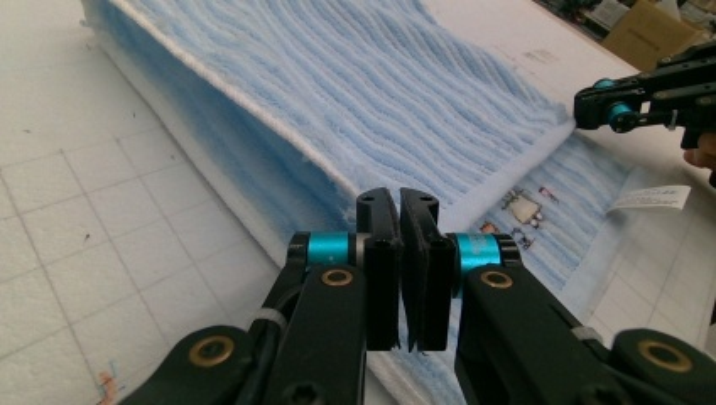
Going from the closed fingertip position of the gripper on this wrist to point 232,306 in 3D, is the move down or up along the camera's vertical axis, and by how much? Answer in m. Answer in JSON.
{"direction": "down", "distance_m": 0.030}

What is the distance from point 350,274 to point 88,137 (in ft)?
0.487

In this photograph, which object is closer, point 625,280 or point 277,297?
point 277,297

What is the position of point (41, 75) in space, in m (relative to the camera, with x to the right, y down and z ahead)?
(-0.148, -0.060, 0.170)

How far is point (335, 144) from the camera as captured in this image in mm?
185

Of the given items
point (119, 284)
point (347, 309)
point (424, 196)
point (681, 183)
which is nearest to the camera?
point (347, 309)

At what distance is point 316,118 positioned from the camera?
0.193 metres

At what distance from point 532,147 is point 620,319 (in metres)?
0.113

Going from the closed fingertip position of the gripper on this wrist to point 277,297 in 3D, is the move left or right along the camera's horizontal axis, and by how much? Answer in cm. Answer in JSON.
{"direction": "left", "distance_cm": 2.5}

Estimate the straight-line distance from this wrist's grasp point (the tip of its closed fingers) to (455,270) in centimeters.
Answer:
3.6

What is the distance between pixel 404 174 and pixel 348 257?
0.113 metres

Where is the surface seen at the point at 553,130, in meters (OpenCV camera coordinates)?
(0.140, -0.052, 0.262)

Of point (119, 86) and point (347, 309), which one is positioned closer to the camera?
point (347, 309)

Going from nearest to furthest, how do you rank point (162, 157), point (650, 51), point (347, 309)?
point (347, 309), point (162, 157), point (650, 51)

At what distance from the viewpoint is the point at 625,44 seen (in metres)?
2.446

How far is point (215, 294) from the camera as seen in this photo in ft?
0.432

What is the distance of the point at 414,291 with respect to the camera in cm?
8.4

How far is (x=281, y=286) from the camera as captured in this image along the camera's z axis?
0.075 m

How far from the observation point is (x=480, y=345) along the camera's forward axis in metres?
0.067

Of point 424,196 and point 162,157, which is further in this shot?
point 162,157

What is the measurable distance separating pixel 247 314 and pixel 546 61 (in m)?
0.386

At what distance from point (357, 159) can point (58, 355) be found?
0.442 ft

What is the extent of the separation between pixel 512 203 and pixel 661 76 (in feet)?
0.484

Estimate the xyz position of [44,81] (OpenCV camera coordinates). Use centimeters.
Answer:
(-14.4, -5.6, 16.8)

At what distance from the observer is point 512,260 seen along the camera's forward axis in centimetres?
8.1

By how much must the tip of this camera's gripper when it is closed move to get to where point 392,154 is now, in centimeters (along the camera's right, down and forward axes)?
(0.9, -3.3, 8.2)

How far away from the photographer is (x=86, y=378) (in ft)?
0.347
